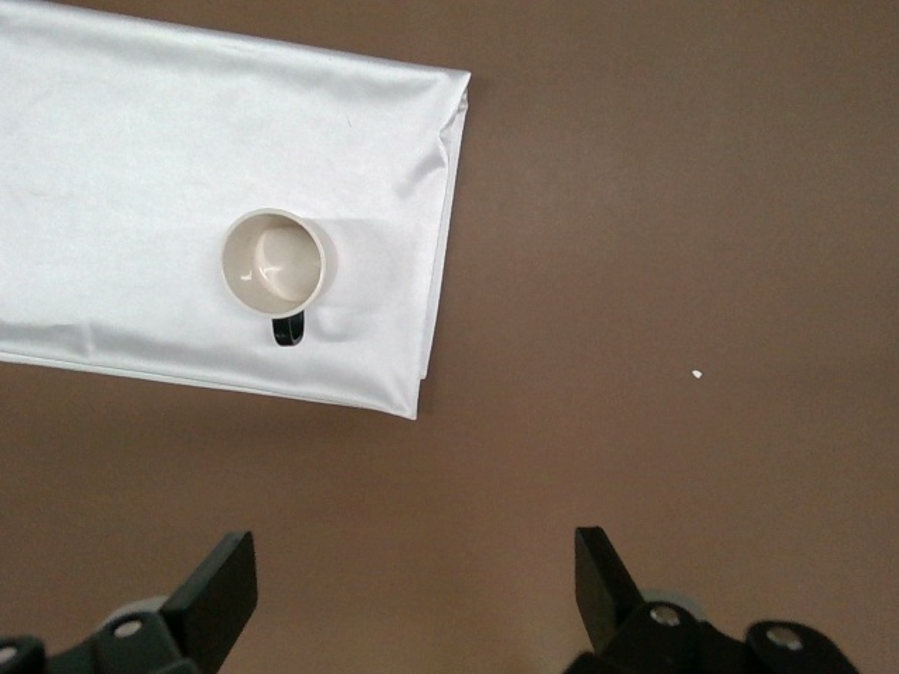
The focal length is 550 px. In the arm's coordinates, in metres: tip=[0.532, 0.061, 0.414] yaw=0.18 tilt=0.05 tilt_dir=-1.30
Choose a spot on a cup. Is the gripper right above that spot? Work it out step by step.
Cup: at (273, 253)
Where the gripper would land: (436, 332)
Error right in the image ≈ -0.165 m
Error up in the image ≈ 0.085 m
Image right, in the arm's axes = (cos(yaw), sin(yaw)) = (cos(0.18), sin(0.18)) = (0.984, 0.179)
Image up, in the arm's axes = (-sin(yaw), cos(yaw)) = (-0.179, 0.984)
Move = error right * image right + error up * image up = -0.165 * (0.984, 0.179) + 0.085 * (-0.179, 0.984) = (-0.178, 0.054) m
Target = tip + move = (0.532, 0.061) + (-0.178, 0.054) = (0.354, 0.115) m
Length of the move = sqrt((-0.178)^2 + 0.054^2) = 0.186 m
Lined up (within 0.02 m)? 0.186 >= 0.02, so no
